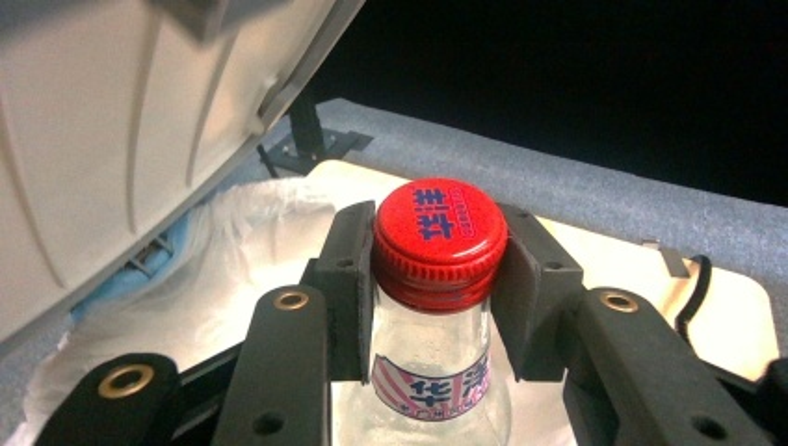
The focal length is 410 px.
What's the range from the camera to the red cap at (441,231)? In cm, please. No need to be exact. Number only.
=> 9
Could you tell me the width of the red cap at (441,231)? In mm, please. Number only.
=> 28
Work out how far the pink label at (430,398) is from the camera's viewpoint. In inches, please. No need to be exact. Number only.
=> 4
